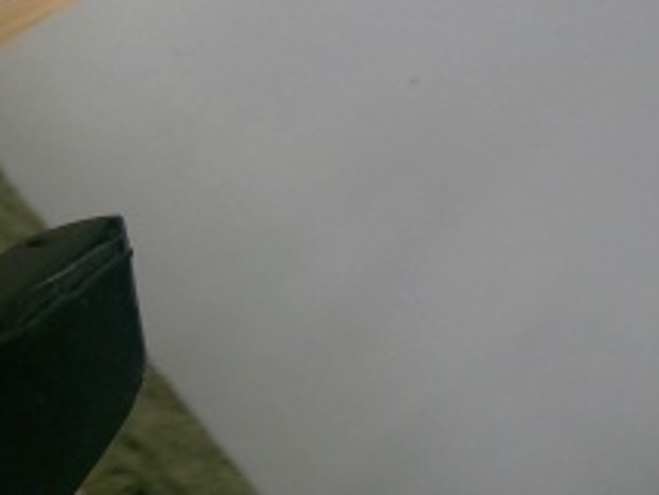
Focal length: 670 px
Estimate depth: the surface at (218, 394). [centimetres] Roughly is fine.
The camera is 24 centimetres from the surface at (218, 394).
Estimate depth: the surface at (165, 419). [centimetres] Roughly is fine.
The camera is 21 centimetres from the surface at (165, 419).
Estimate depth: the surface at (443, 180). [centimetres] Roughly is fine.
The camera is 26 centimetres from the surface at (443, 180).
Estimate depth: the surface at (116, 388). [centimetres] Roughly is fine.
The camera is 9 centimetres from the surface at (116, 388).
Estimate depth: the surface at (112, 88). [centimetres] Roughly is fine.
The camera is 30 centimetres from the surface at (112, 88).
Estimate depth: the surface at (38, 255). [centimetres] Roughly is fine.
The camera is 9 centimetres from the surface at (38, 255).
